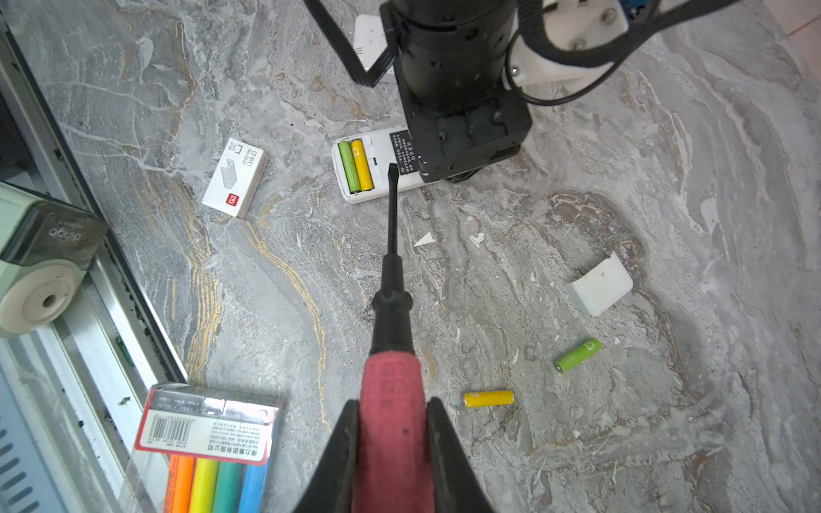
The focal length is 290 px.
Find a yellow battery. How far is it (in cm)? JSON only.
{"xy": [500, 398], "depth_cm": 23.8}
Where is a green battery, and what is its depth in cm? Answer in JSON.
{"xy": [591, 346], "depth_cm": 25.1}
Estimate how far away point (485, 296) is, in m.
0.26
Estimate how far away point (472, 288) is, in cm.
25.7
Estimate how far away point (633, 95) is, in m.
0.30
